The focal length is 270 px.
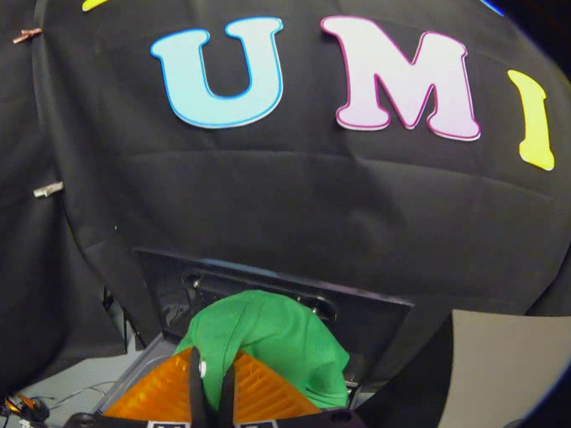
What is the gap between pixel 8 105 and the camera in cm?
44.6

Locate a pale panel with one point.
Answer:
(497, 367)

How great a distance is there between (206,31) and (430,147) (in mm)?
566

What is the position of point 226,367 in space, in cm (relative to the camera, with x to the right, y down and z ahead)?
(-2.3, 8.1, 10.6)

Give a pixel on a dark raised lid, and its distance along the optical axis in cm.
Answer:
[258, 279], 27.7 cm

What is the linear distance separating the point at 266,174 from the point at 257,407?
22.53 inches

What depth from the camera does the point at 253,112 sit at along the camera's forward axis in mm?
559

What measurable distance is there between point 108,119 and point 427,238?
893mm

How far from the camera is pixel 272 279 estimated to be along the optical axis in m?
0.273

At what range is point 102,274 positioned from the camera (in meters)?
0.809

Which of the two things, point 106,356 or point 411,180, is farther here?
point 106,356

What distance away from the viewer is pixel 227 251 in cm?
72.1

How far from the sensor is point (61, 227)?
2.309 ft

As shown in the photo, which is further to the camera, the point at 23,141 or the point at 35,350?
the point at 35,350

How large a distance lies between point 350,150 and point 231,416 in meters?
0.571

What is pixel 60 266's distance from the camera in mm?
703

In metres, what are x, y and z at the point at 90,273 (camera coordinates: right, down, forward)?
(-0.719, 0.250, 0.816)

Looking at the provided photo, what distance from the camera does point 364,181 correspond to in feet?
1.928
